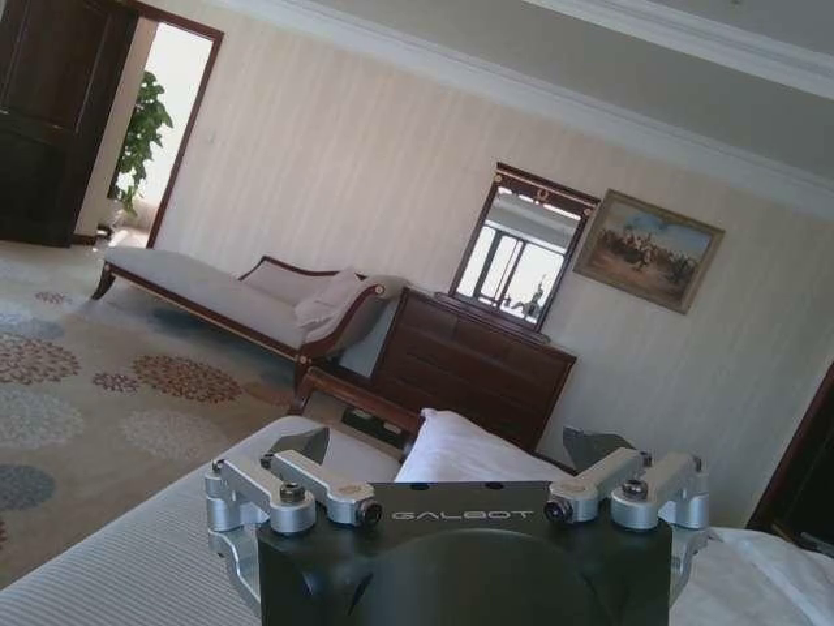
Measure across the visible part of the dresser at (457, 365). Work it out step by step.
Physical span ~ 112.8 cm
Opposite edges: (389, 335), (552, 408)
Apparent span = sqrt((552 - 389)**2 + (408 - 335)**2) = 179 px
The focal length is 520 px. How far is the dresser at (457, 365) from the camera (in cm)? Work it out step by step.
Depth = focal length * physical span / apparent span = 520 * 112.8 / 179 = 327.7 cm
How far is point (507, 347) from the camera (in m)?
3.22
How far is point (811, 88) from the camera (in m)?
2.40
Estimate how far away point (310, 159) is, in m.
3.84
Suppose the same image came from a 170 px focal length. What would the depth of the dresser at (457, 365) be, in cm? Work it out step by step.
Depth = focal length * physical span / apparent span = 170 * 112.8 / 179 = 107.1 cm
